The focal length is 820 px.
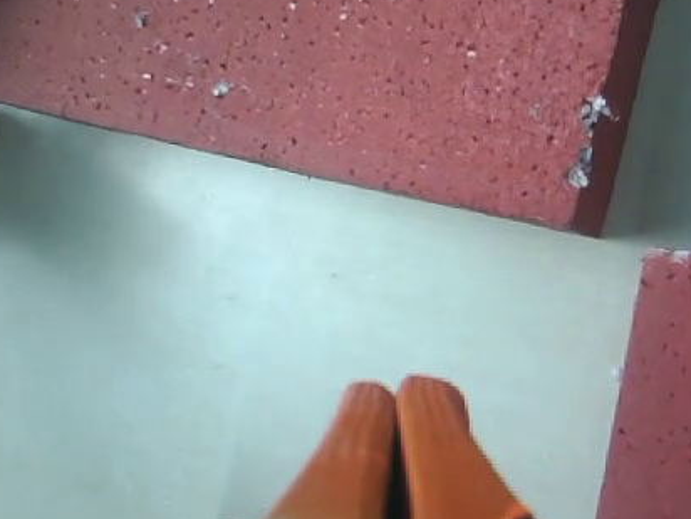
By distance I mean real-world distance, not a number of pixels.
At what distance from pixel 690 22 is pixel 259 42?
136 mm

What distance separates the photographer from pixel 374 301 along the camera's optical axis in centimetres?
29.5

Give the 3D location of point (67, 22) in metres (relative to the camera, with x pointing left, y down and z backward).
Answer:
(0.099, -0.085, -0.303)

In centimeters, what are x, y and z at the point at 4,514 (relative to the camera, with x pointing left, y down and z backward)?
(14.2, 10.6, -36.6)

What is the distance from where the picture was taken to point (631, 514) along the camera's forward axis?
0.688 feet

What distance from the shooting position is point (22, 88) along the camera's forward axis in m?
0.31

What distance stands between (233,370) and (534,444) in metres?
0.12

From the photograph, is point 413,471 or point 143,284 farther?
point 143,284

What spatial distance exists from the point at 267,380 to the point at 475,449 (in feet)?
0.73

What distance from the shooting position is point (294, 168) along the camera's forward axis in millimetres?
258

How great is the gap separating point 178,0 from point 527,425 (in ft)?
0.60

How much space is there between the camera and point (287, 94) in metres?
0.26

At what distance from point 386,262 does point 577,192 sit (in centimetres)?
9.1

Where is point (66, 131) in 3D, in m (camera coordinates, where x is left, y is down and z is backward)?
(0.119, -0.055, -0.362)

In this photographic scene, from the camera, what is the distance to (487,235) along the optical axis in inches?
10.91

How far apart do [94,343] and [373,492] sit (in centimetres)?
28.3

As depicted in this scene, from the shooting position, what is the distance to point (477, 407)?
27.7 cm

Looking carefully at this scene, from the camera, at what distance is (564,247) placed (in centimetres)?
26.6

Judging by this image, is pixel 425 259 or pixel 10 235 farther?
pixel 10 235

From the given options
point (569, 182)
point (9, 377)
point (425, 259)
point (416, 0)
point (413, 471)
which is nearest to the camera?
point (413, 471)

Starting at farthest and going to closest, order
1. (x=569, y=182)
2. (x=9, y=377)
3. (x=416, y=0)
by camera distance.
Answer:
(x=9, y=377) > (x=416, y=0) > (x=569, y=182)

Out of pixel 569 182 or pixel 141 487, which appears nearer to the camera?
pixel 569 182

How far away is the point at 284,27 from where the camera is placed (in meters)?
0.26
